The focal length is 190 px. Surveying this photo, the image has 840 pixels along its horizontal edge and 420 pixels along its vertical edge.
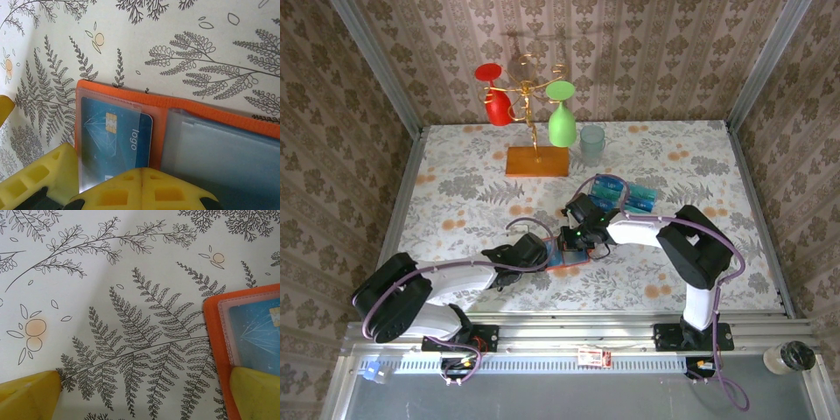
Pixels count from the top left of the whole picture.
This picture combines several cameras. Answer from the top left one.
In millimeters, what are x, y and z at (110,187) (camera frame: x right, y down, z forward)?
(-11, 32, 71)

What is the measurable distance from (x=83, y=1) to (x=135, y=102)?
0.071 meters

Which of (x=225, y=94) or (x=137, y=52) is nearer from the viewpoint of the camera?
(x=225, y=94)

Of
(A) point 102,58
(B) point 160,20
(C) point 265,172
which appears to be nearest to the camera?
(C) point 265,172

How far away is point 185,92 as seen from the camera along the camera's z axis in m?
0.087

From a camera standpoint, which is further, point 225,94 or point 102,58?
point 102,58

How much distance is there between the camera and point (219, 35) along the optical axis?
2.97 inches

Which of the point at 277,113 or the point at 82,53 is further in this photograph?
the point at 82,53

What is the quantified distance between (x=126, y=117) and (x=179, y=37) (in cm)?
4.9

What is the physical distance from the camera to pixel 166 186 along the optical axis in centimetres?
7.1

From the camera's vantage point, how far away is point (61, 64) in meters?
0.135

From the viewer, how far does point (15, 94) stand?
0.184 metres

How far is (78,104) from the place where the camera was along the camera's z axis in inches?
5.10

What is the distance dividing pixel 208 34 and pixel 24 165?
0.219 meters

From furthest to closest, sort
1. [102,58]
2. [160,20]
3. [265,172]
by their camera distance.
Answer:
[102,58] > [160,20] > [265,172]

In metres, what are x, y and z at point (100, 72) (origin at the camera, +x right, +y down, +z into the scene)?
(-0.025, -0.020, 0.115)

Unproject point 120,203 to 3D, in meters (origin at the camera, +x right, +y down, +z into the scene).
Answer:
(-0.007, 0.039, 0.073)

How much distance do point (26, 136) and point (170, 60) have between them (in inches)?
6.72

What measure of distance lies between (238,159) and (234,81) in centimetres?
3.1

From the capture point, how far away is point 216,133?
0.075 meters

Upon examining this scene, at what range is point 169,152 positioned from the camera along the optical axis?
0.090 metres

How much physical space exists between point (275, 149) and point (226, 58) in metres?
0.038

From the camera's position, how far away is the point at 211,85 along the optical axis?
0.264 ft
